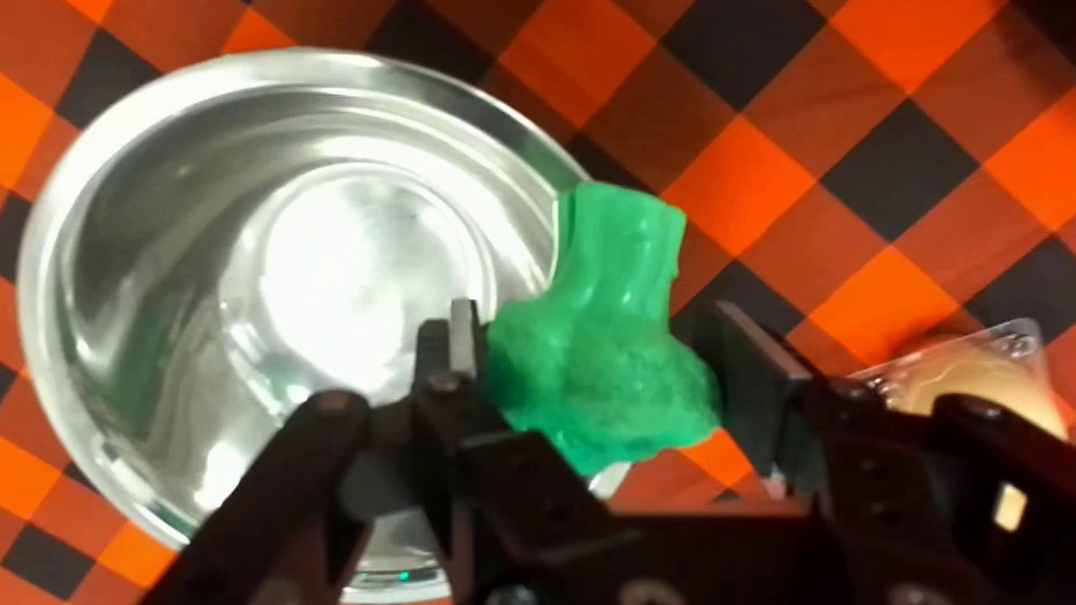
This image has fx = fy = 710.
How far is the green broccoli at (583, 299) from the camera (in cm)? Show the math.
Real size ~ 5.8 cm
Edges: (563, 192), (614, 464)
Size in pixels = sqrt((614 - 563)**2 + (464 - 192)**2) = 277 px
Depth = focal length * real size / size in pixels = 710 * 5.8 / 277 = 14.9 cm
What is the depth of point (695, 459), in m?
0.31
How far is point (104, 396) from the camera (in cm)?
24.0
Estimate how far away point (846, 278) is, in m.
0.27
